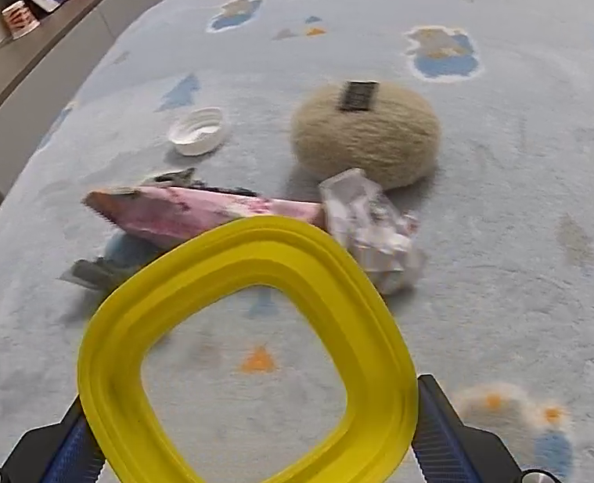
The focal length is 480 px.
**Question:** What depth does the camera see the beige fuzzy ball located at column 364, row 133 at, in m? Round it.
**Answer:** 0.22 m

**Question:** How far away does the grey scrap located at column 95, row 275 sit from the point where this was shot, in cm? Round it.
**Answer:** 22 cm

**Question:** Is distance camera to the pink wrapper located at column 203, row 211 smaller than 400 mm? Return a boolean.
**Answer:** true

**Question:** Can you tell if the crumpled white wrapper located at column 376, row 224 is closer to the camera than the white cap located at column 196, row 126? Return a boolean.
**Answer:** true

